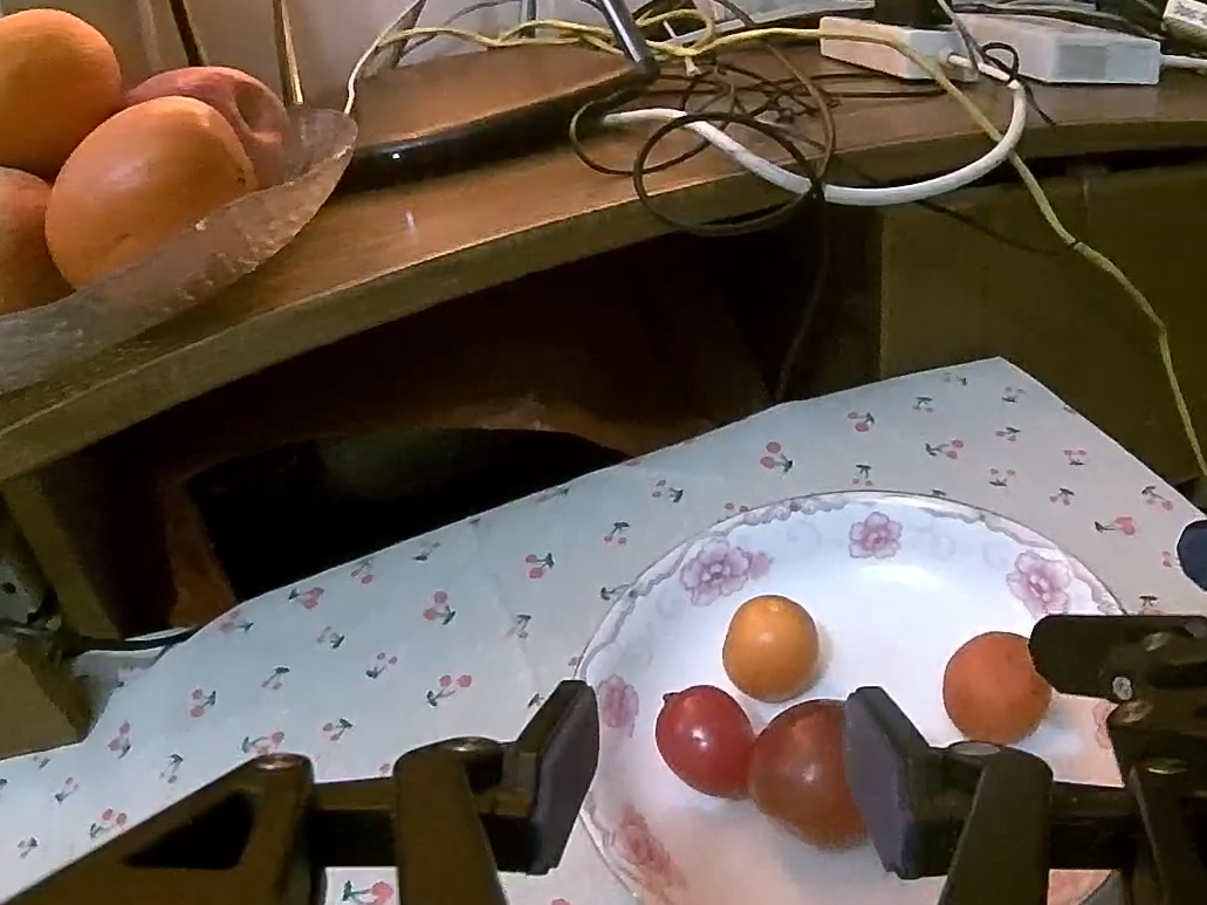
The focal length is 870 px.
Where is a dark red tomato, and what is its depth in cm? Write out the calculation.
Position in the image: (703, 732)
Edges: (696, 788), (712, 686)
Apparent span = √((712 − 696)² + (788 − 686)²) = 103 px
True span ≈ 3.1 cm
Distance = focal length × true span / apparent span = 870 × 3.1 / 103 = 26.2 cm
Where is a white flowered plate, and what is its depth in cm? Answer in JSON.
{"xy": [898, 578], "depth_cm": 30.9}
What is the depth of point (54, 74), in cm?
23.9
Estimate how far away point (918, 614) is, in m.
0.30
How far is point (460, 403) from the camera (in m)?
0.39
